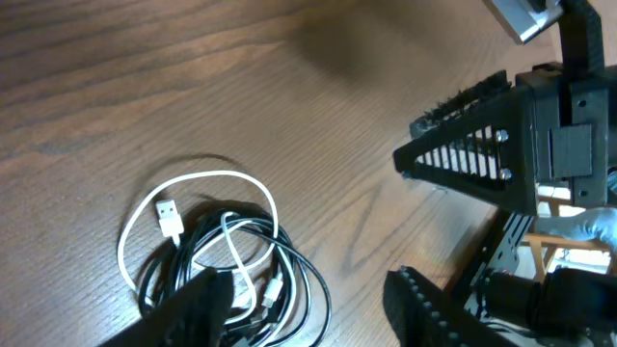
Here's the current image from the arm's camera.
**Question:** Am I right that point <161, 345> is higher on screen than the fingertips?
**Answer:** no

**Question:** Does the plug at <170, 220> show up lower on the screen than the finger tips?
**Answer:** no

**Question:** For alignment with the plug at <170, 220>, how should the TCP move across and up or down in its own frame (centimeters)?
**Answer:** 10.0 centimeters left; 5.6 centimeters down

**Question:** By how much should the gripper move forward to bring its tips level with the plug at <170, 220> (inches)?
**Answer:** 4.5 inches

